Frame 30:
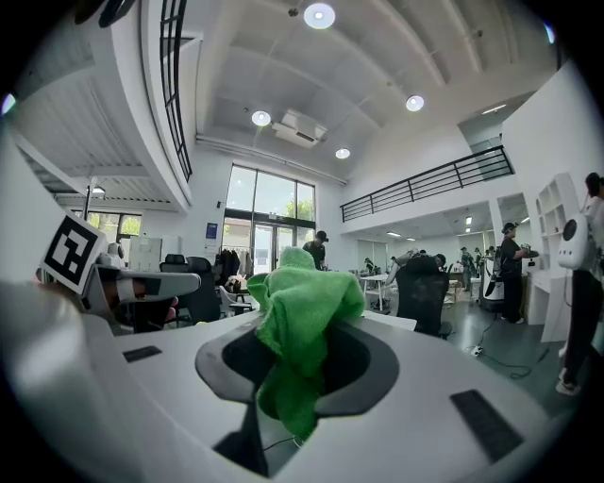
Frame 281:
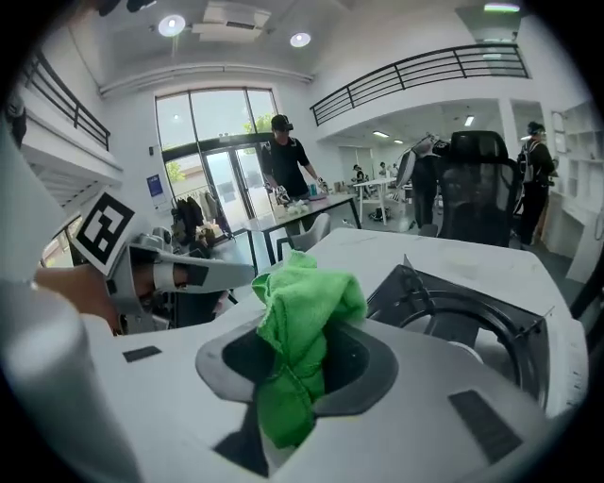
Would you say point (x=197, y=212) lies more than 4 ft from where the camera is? yep
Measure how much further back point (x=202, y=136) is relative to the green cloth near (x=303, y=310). My estimate is 8.6 ft.
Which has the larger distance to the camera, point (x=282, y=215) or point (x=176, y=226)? That's point (x=176, y=226).
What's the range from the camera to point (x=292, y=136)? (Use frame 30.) I'd say 13.5 ft.
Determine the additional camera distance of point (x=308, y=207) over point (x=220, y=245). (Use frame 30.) About 6.6 ft.
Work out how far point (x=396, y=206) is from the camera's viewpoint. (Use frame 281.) Its depth is about 9.8 ft.
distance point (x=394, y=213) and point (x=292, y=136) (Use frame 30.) That's roughly 13.7 ft.
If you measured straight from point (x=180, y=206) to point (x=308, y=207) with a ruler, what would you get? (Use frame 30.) It comes to 14.5 ft.
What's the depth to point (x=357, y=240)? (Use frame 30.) 21.0 ft.
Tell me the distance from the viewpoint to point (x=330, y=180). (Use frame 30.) It's about 20.3 ft away.
